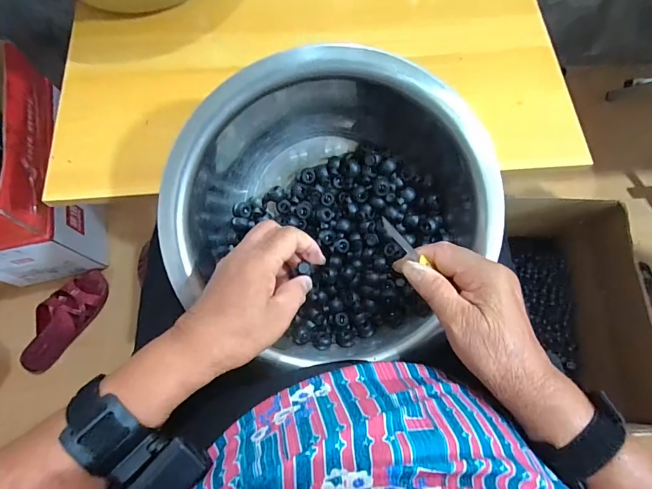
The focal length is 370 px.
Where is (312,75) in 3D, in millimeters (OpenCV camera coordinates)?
(-11, -140, 307)

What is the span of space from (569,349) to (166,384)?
785 mm

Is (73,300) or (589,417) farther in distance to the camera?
(73,300)

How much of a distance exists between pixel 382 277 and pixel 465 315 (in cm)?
12.0

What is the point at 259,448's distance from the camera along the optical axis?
0.23m

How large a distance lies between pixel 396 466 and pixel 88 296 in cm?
85.4

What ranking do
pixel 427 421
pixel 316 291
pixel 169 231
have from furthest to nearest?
pixel 316 291
pixel 169 231
pixel 427 421

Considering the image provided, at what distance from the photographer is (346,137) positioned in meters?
0.39

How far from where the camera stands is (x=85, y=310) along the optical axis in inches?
32.13

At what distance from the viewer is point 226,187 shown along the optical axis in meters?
0.38

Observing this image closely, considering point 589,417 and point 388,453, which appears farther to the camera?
point 589,417

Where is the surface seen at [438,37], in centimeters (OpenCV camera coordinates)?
(17.8, -32.6, 58.7)

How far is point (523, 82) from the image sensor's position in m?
0.42

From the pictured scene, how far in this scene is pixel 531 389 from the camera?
0.817 ft

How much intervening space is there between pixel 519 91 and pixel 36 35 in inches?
42.54

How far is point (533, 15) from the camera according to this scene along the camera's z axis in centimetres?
49.8

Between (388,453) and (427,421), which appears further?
(427,421)

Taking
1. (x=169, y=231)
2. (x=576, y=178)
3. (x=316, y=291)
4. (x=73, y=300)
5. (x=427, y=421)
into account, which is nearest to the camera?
(x=427, y=421)

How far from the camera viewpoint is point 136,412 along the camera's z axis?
23.8 cm

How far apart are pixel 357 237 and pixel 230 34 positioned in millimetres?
378

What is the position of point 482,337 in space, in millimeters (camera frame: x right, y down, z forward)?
(108, 64, 258)

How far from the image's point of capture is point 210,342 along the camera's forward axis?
261 millimetres

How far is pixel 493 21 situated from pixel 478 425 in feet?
1.79
